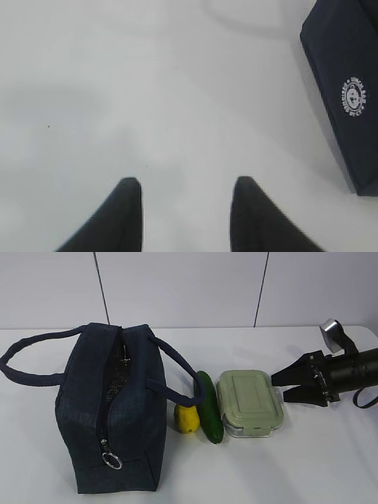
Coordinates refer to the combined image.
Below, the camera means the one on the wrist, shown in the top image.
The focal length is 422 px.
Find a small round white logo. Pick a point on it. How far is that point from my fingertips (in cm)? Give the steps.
Where the fingertips would meet: at (187, 207), depth ≈ 12.0 cm
Small round white logo: at (355, 97), depth ≈ 27.6 cm
Ahead = object depth − fingertip depth = 27.6 − 12.0 = 15.6 cm
Right of the fingertips ≈ 11.3 cm
Down from the fingertips ≈ -3.1 cm
Straight-line distance = √(ahead² + right² + down²) = √(15.6² + 11.3² + (-3.1)²) = 19.5 cm
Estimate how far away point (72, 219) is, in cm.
27.5
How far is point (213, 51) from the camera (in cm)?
37.3
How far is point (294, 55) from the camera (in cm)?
37.2
